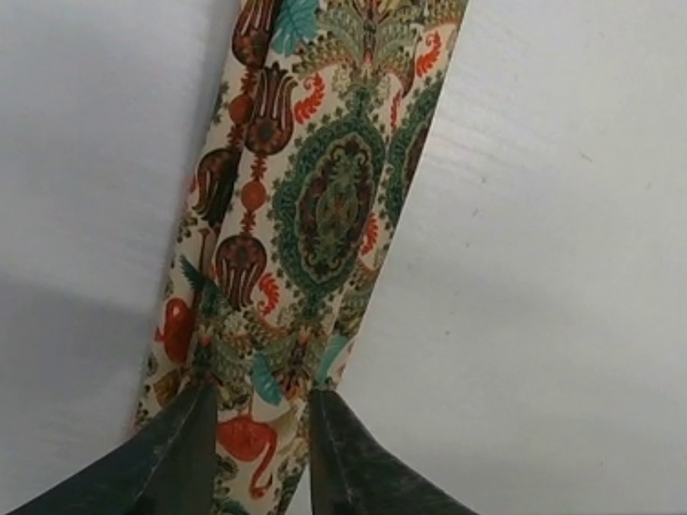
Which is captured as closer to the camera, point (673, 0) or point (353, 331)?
point (353, 331)

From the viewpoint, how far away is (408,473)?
9.5 centimetres

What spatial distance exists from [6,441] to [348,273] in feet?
0.30

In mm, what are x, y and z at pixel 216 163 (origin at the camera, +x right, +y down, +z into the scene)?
(-28, -20, 158)

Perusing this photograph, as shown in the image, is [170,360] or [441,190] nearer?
[170,360]

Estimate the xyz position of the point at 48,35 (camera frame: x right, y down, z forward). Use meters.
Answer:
(-0.059, -0.044, 0.141)

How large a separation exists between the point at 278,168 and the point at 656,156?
0.411 ft

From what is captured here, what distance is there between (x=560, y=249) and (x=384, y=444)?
77 mm

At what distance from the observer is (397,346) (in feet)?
0.66

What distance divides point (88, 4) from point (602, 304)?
17.1cm

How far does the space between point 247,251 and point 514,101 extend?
84 mm

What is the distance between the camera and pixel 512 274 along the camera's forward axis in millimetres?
211

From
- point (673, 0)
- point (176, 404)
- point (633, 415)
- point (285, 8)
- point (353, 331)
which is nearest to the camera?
point (176, 404)

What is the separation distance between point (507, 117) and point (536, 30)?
22 mm

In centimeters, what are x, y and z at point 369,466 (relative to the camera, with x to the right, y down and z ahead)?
(0.4, 2.9, 9.7)

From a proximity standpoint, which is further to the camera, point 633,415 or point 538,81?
point 633,415

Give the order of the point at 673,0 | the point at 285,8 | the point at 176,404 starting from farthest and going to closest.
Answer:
the point at 673,0, the point at 285,8, the point at 176,404

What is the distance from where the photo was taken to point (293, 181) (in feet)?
0.53

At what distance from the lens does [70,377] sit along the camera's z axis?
0.16 metres

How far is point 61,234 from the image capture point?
152 mm

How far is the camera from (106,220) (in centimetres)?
15.6

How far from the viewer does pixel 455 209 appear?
0.20 m

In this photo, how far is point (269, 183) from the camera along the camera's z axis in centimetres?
15.8
